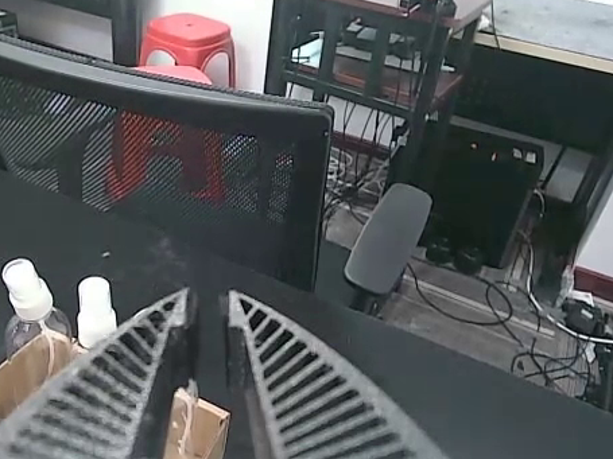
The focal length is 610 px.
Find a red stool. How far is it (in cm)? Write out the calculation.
Position in the image: (190, 38)
Edges: (144, 34), (234, 55)
Apparent span = sqrt((234 - 144)**2 + (55 - 34)**2) = 92 px
True span ~ 29.3 cm
Distance = focal length * true span / apparent span = 610 * 29.3 / 92 = 194.3 cm
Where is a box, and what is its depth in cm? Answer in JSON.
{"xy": [16, 378], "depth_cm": 35.5}
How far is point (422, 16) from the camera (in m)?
1.02
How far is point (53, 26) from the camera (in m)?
2.27
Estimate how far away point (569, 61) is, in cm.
112.2
